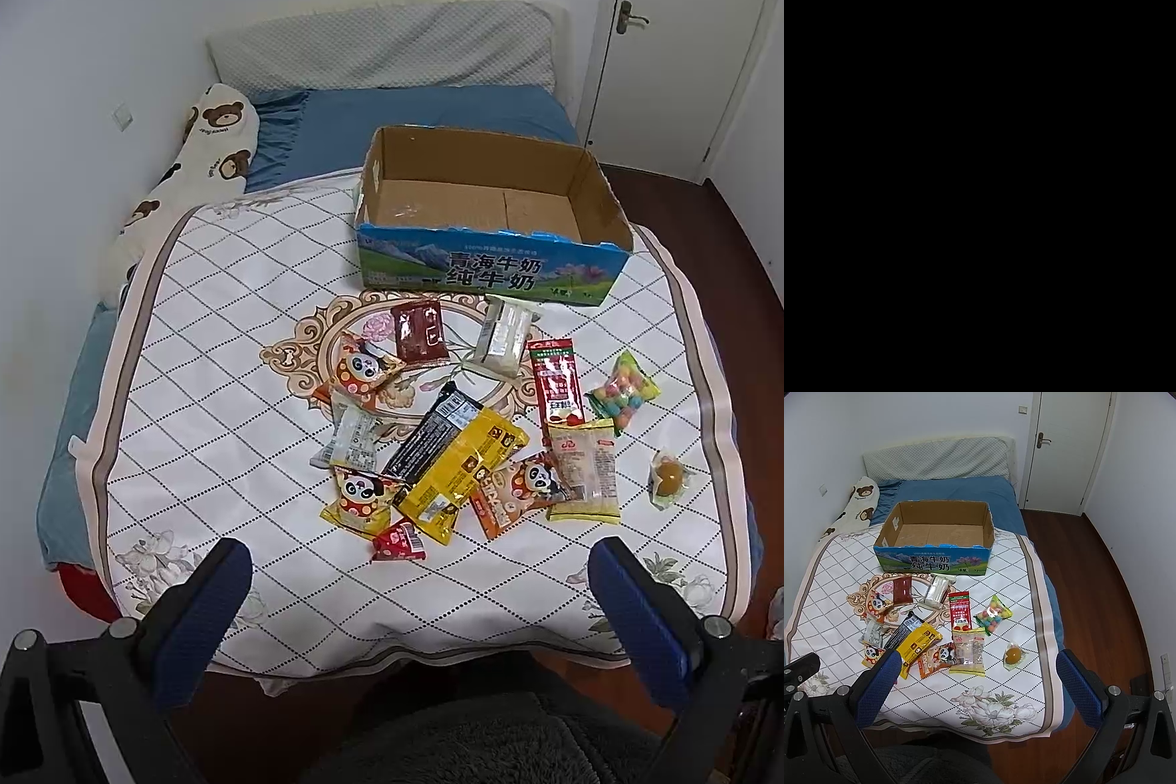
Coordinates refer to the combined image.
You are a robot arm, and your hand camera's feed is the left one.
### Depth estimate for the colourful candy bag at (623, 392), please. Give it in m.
0.426 m.

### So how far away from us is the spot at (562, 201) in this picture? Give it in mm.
It's about 536 mm away.

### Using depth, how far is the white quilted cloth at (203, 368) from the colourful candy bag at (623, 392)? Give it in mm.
approx 509 mm

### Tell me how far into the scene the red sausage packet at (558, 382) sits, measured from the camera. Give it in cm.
Maybe 43.4 cm.

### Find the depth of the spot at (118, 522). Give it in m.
The camera is 0.379 m from the spot at (118, 522).

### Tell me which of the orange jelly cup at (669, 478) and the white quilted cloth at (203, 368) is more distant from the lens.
The white quilted cloth is more distant.

